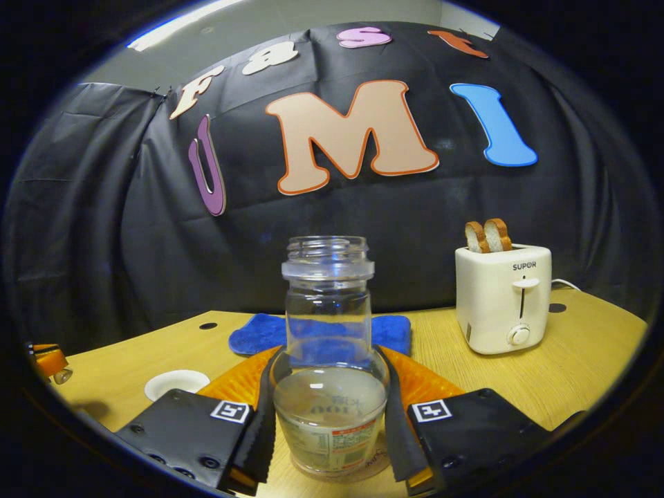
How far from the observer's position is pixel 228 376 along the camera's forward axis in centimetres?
9.1

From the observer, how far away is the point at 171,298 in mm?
725

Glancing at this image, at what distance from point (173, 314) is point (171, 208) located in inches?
19.95

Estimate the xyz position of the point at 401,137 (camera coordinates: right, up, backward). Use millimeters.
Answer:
(166, 304, -449)

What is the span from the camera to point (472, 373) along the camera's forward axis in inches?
8.27

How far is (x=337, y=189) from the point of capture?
19.90 inches

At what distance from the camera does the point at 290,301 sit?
10.0 centimetres

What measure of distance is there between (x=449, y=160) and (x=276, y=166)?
433mm

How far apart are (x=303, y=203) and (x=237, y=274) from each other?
1.024 feet

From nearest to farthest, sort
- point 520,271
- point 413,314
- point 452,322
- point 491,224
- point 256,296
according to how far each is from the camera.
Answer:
point 520,271 < point 491,224 < point 452,322 < point 413,314 < point 256,296

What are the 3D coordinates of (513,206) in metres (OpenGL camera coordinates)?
(0.452, 0.124, -0.402)

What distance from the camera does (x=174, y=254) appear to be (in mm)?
680

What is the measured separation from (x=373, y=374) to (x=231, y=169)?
2.154 feet

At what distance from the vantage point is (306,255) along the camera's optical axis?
0.325 ft

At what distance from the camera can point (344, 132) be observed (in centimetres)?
47.6

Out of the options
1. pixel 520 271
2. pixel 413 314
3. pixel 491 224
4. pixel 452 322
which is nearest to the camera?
pixel 520 271

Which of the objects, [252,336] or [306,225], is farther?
[306,225]

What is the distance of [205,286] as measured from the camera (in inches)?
25.88

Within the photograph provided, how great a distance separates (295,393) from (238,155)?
2.151 feet

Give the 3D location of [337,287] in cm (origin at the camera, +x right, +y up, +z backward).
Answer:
(0.3, -1.9, -9.5)

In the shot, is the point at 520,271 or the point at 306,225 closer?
the point at 520,271

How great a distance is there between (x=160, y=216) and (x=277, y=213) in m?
0.566
